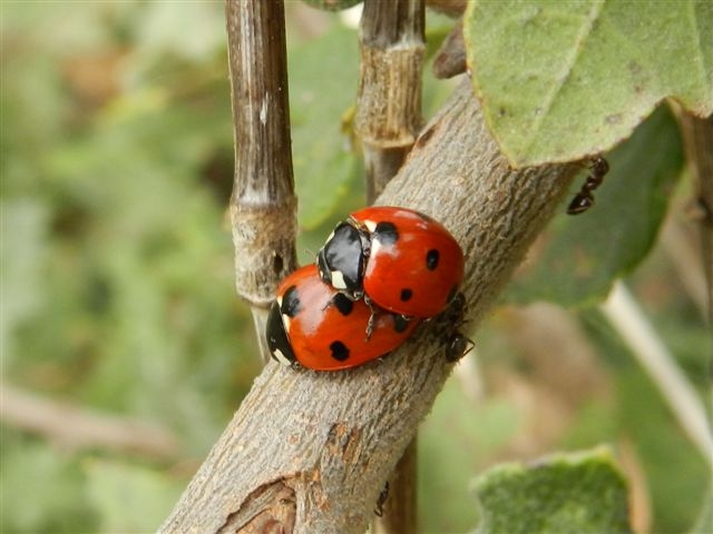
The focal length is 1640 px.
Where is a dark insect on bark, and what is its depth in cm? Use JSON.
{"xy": [589, 186], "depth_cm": 8.4}
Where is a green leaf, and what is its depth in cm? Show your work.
Position in the image: (608, 223)
Opposite edges: (530, 300), (677, 131)
Span in pixels = sqrt((677 - 530)**2 + (300 - 131)**2) = 224 px
Actual span ~ 1.3 cm
Distance = focal length * actual span / span in pixels = 1640 * 1.3 / 224 = 9.5 cm
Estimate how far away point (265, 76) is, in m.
0.068
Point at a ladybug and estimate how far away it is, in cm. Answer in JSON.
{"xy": [329, 326], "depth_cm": 7.7}
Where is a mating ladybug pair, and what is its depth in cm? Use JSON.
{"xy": [367, 292], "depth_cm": 7.8}
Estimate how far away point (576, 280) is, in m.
0.098
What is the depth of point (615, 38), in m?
0.067
